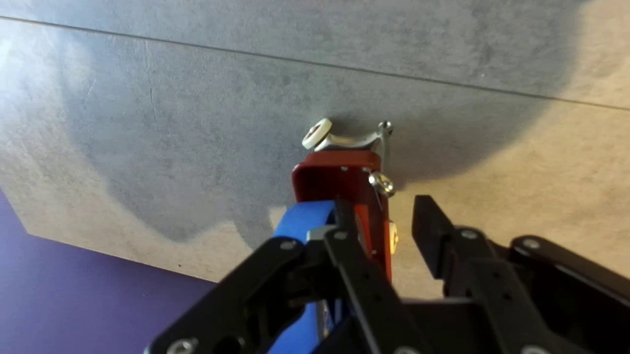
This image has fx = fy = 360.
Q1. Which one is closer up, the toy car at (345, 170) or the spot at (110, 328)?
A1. the toy car at (345, 170)

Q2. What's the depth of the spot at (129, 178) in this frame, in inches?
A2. 11.3 inches

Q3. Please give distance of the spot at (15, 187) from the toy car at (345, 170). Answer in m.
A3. 0.333 meters

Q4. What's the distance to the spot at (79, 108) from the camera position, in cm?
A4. 25.8 centimeters

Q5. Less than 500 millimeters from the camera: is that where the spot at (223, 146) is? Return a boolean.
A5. true

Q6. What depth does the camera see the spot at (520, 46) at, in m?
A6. 0.167 meters

